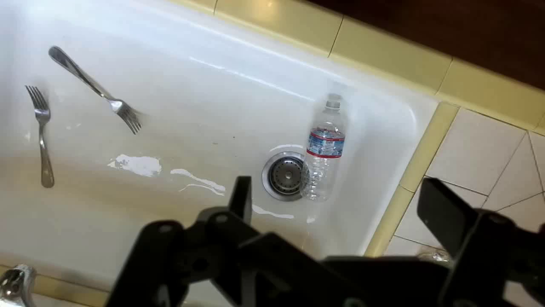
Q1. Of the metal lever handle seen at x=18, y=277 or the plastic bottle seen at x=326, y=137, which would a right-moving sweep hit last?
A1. the plastic bottle

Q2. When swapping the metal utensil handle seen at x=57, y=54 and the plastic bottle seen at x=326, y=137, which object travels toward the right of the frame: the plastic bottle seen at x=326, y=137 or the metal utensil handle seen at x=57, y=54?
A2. the metal utensil handle

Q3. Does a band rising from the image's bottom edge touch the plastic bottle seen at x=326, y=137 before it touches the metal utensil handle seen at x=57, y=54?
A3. yes

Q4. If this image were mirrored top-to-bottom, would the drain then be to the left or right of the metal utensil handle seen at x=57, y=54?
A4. right

